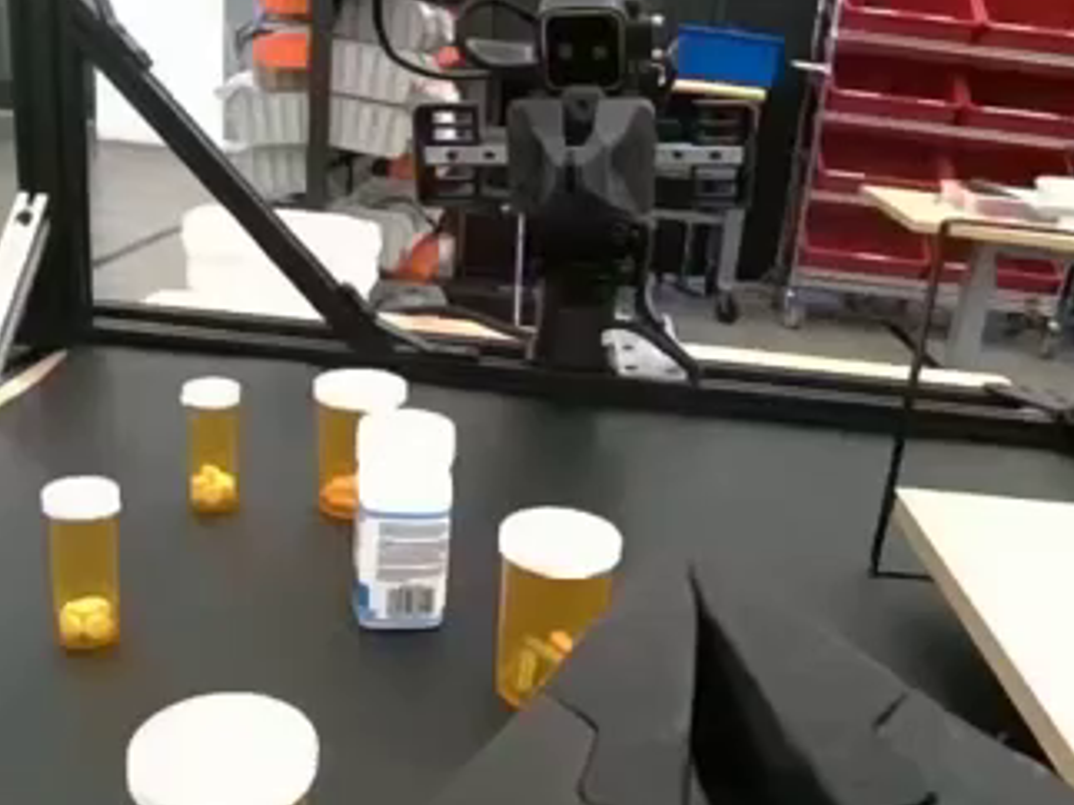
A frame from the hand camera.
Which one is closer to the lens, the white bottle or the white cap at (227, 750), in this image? white cap
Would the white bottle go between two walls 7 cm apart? yes
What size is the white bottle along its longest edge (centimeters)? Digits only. 8.9
